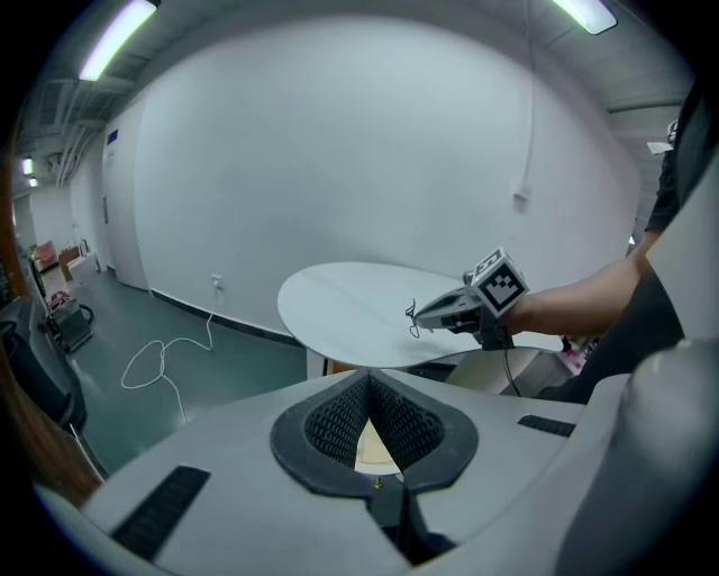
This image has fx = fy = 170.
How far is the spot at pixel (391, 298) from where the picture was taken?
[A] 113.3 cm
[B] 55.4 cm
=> [B] 55.4 cm
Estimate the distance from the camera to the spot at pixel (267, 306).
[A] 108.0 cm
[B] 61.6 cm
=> [A] 108.0 cm
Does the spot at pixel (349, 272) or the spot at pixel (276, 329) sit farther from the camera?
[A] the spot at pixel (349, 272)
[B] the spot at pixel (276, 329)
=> [B] the spot at pixel (276, 329)
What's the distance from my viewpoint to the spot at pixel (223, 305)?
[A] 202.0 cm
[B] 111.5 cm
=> [B] 111.5 cm
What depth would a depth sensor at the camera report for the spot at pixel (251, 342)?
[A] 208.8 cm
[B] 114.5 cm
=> [B] 114.5 cm
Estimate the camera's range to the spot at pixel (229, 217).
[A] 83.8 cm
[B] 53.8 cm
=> [A] 83.8 cm
